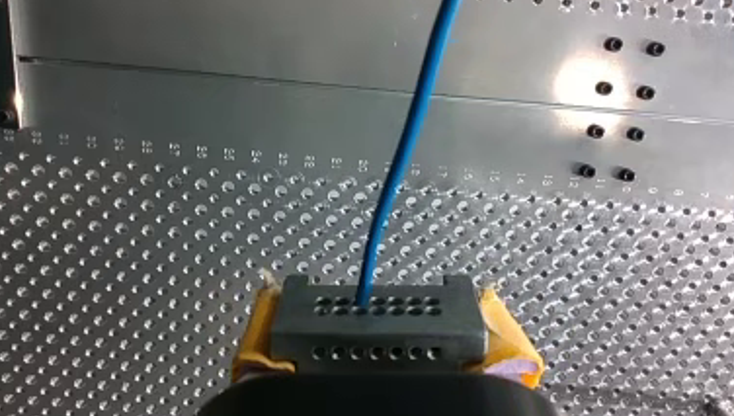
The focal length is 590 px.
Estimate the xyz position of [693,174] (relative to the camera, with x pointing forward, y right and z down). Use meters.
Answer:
(0.444, 0.245, -0.025)

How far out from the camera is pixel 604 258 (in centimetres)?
46.2

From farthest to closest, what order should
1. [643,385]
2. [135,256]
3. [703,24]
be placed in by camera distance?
[643,385] → [135,256] → [703,24]

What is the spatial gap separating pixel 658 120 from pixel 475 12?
0.513 ft

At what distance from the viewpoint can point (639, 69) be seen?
0.422 meters

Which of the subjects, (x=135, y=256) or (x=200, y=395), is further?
(x=200, y=395)

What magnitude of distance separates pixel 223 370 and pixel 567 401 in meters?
0.292

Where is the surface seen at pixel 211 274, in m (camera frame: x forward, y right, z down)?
(0.466, -0.123, 0.053)

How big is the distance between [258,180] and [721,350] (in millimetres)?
402

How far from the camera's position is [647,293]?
0.471 meters

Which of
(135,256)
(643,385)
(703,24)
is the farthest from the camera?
(643,385)

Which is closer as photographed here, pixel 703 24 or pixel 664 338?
pixel 703 24

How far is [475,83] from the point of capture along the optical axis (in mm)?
425

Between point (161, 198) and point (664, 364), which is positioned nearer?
point (161, 198)

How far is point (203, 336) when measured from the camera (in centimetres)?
48.0

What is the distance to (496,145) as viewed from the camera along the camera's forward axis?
1.434 ft

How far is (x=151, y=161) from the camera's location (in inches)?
17.31

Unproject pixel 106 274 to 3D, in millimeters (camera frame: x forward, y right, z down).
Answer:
(464, -205, 52)

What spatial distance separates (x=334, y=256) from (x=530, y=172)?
0.533ft

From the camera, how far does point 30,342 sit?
0.480m

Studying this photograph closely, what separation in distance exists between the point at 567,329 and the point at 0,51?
1.547 feet

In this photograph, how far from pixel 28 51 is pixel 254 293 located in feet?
0.777

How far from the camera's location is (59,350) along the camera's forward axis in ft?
1.582
